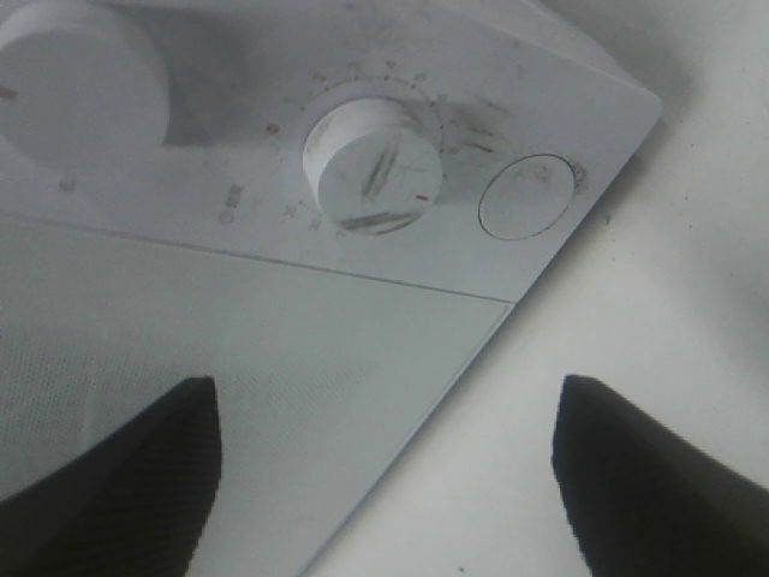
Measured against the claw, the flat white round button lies right.
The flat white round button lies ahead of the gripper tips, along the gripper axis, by four inches.
